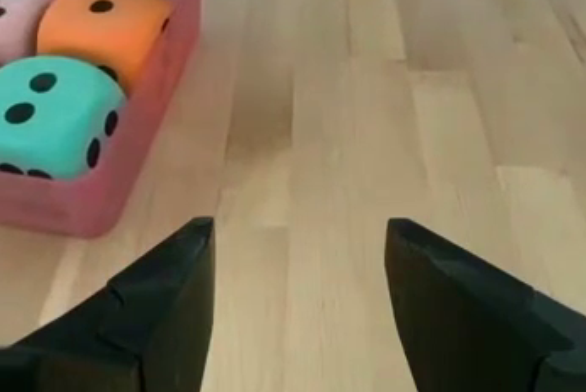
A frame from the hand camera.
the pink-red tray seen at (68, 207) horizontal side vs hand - Left.
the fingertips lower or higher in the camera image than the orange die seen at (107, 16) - Lower.
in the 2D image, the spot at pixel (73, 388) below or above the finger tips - Below.
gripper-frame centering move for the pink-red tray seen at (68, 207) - Left by 112 mm, then down by 85 mm.
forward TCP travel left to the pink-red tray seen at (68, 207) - 184 mm.
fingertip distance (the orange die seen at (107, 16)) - 276 mm.
